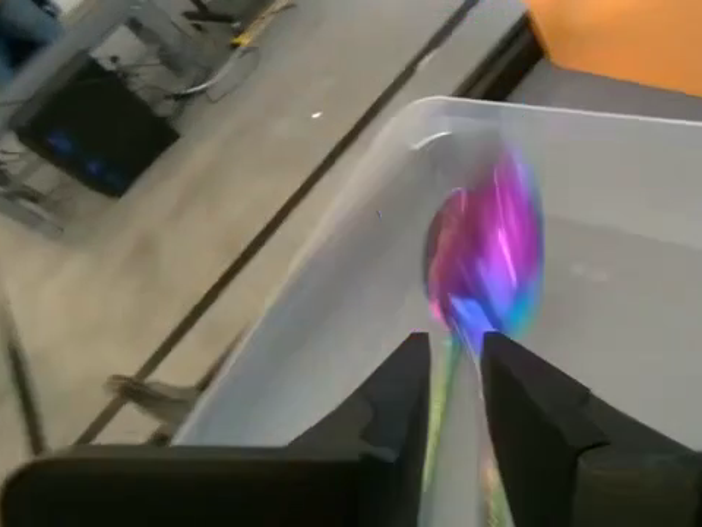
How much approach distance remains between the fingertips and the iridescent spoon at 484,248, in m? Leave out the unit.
0.063
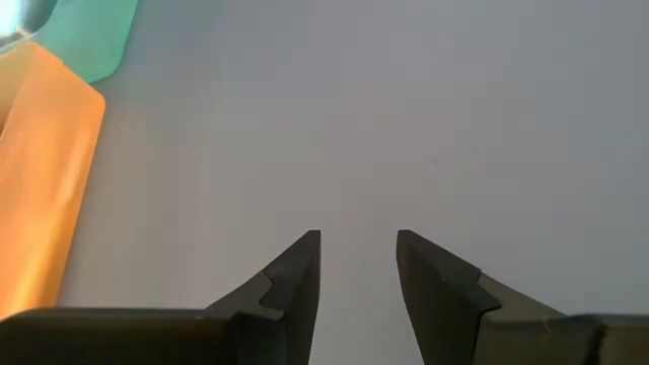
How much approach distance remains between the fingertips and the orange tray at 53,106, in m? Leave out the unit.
0.177
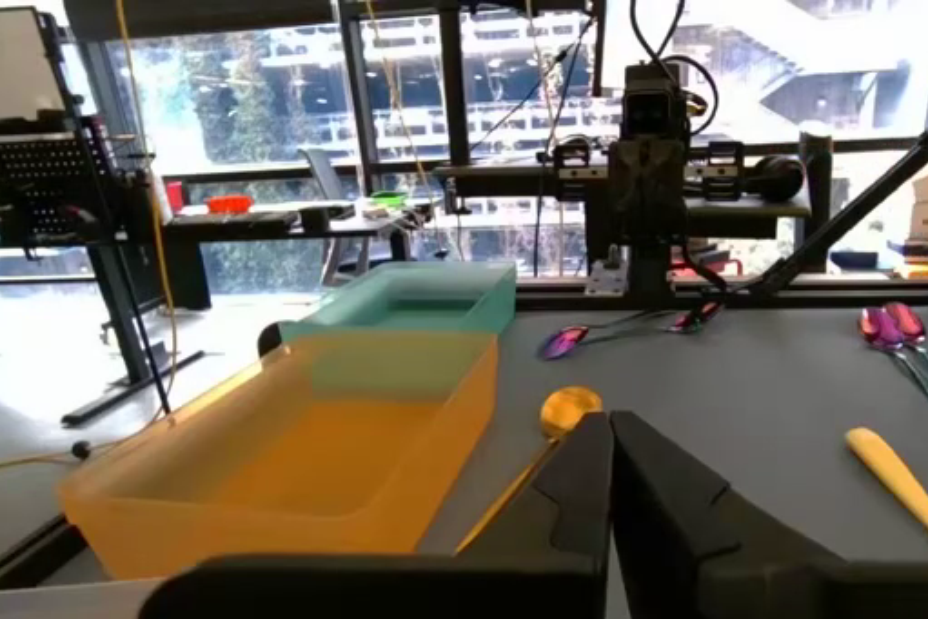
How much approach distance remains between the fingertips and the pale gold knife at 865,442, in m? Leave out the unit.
0.262
